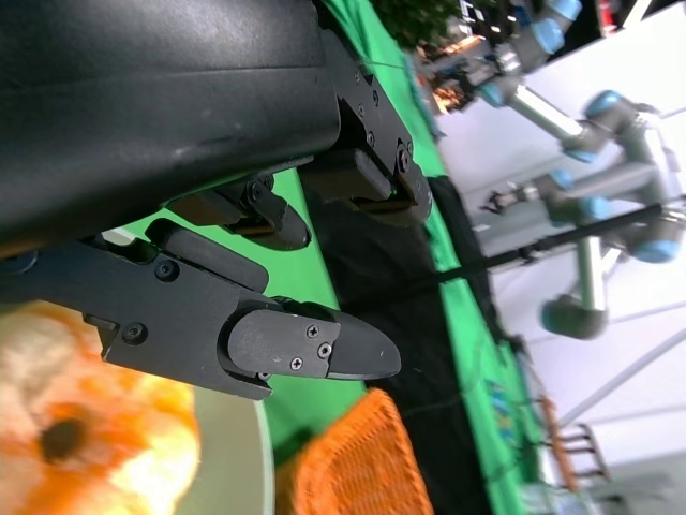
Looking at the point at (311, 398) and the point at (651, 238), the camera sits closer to the point at (311, 398).
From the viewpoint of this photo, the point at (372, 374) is 0.4 ft away.
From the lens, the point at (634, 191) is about 4.5 ft away.
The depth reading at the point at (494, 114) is 5.3 ft.
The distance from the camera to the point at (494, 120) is 5.3 ft.
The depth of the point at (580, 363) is 5.7 ft.
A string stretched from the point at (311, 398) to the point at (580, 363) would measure 5.5 ft.
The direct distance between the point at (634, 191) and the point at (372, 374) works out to 5.2 ft.
